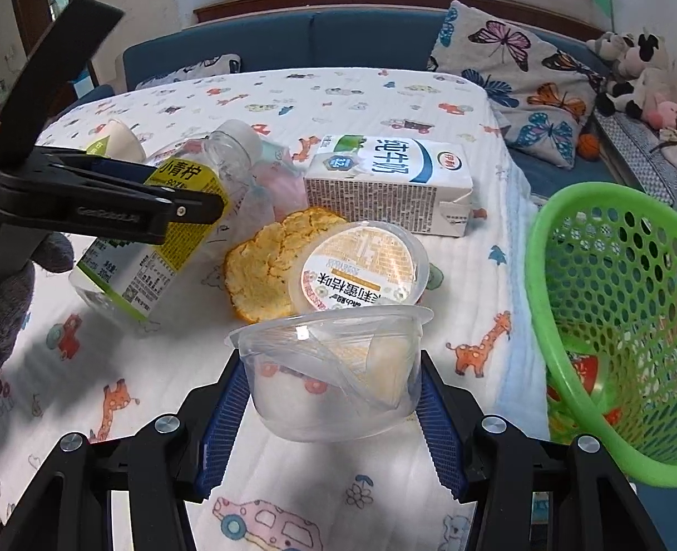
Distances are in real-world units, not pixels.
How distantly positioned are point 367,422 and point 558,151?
3.455 ft

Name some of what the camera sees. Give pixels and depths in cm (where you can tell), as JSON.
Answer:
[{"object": "orange peel", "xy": [271, 262], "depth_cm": 18.8}, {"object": "clear plastic cup", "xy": [332, 373]}, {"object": "lidded pudding cup", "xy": [360, 267], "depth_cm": 17.1}, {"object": "milk carton", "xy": [388, 184], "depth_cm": 20.2}]

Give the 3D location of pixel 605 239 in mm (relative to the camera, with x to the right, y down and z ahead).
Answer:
(274, -35, 271)

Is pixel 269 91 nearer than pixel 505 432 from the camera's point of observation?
No

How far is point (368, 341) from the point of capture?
86 millimetres

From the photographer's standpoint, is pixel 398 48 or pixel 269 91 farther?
pixel 398 48

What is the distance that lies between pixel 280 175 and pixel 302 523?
9.13 inches

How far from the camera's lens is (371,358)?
86mm

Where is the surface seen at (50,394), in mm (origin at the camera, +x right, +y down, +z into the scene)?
(-190, 80, 156)

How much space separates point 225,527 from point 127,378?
0.104m

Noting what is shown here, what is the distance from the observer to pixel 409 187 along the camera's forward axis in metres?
0.200

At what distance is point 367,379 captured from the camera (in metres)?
0.085

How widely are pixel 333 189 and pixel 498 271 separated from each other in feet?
0.382

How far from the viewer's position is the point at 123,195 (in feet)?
0.389

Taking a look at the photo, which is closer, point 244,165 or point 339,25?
point 244,165

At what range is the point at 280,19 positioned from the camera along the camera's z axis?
1.058 metres

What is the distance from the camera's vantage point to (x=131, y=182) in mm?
131

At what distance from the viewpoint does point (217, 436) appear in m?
0.078
